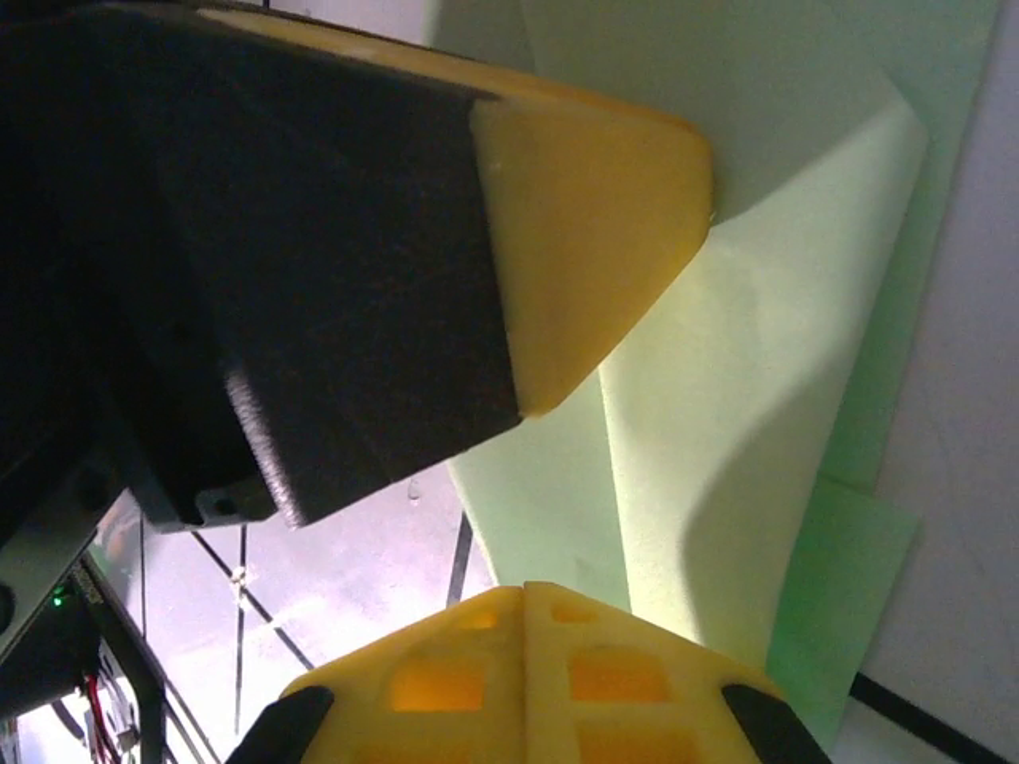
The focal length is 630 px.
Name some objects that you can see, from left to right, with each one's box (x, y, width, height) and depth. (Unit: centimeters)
1. green paper sheet: [522, 0, 403, 668], 9.4 cm
2. green paper sheet: [767, 479, 150, 269], 8.4 cm

